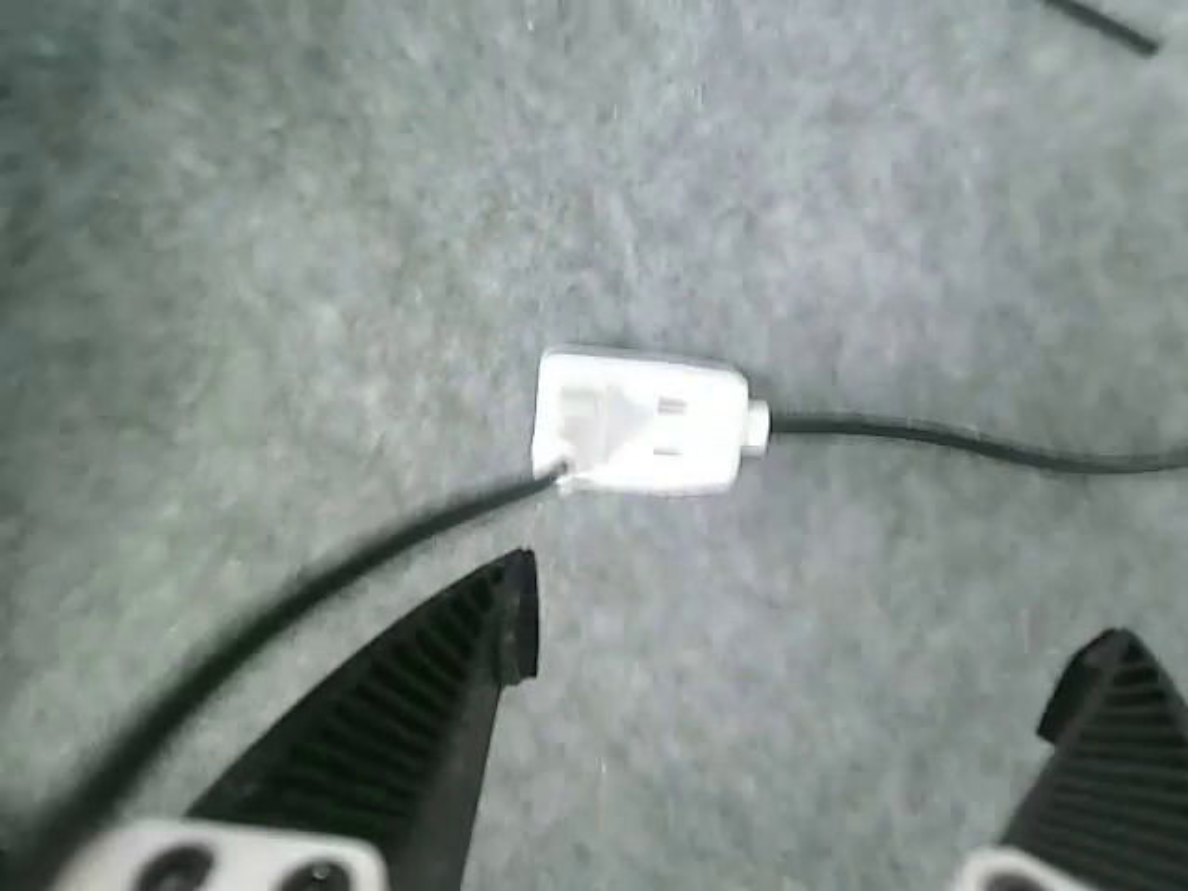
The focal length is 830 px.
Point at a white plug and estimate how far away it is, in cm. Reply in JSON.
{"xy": [661, 426], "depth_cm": 19.6}
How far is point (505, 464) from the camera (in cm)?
21.6
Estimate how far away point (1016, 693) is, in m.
0.247
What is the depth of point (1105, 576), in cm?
23.7
